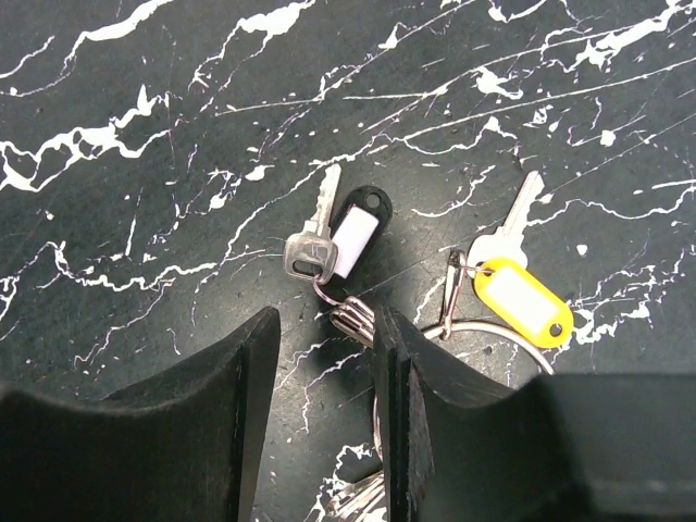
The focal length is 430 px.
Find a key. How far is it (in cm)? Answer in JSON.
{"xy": [310, 256], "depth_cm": 18.9}
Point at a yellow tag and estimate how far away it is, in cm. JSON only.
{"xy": [504, 285], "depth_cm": 18.2}
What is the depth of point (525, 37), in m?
0.18
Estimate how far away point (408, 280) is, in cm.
18.9
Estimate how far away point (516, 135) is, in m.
0.18
